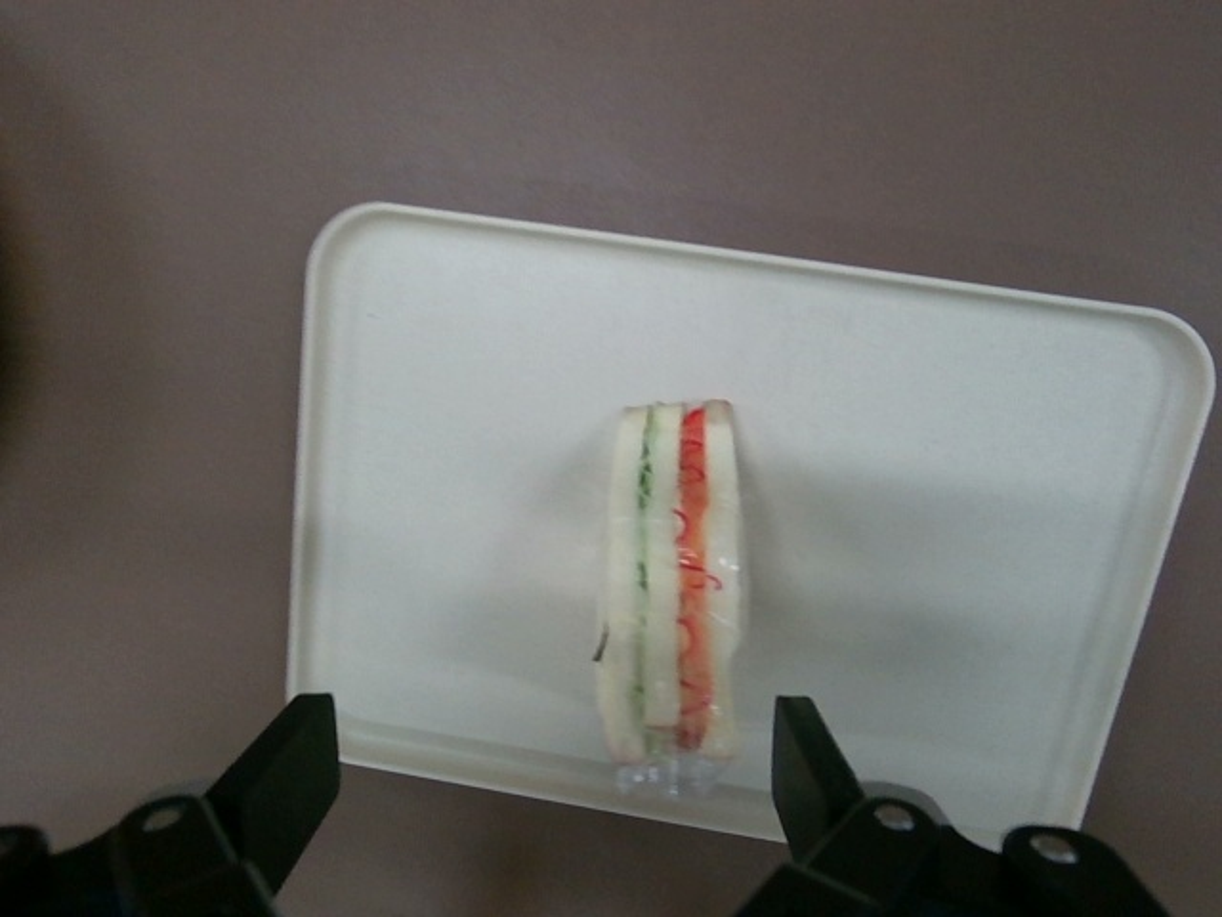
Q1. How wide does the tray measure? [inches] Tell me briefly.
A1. Width-wise, the tray comes in at 10.7 inches.

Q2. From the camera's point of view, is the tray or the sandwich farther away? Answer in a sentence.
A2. In this photo, of the sandwich and the tray, the more distant one is the tray.

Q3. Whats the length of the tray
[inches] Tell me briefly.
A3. The longest side of the tray is approximately 15.4 inches.

